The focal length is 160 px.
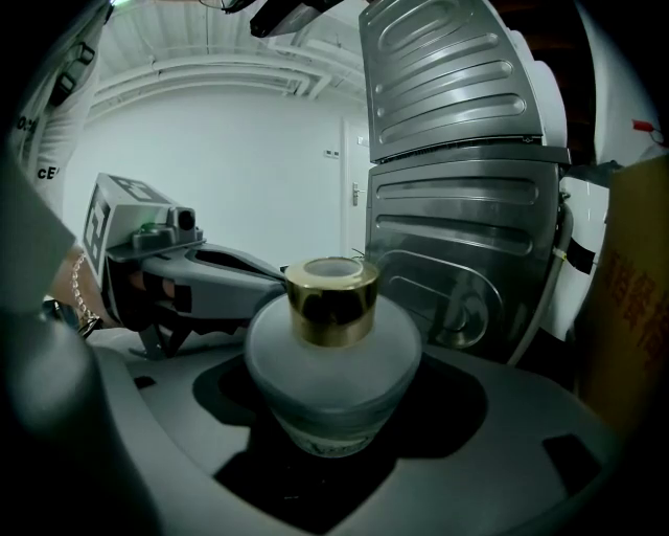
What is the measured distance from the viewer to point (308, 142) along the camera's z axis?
60.80 inches

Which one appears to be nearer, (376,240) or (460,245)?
(460,245)

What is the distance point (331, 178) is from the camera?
181.8cm

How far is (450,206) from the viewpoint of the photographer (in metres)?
0.294

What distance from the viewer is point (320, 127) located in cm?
153.3

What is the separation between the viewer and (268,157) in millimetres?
1403

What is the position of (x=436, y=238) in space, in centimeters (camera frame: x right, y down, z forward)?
(24.1, -6.7, 33.8)

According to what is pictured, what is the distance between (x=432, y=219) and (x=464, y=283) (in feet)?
0.544

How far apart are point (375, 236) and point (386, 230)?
0.155ft

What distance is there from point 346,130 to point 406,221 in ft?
6.791

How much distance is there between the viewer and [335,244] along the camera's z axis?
84.13 inches

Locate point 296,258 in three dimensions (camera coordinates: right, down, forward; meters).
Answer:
(-0.485, -0.100, 1.923)

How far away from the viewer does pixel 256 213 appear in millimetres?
1537

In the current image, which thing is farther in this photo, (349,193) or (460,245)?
(349,193)

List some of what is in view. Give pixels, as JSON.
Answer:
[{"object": "gold cap", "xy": [332, 314]}]

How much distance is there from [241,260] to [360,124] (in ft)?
8.396

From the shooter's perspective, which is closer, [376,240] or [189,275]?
[189,275]

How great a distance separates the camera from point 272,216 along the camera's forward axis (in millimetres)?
1629
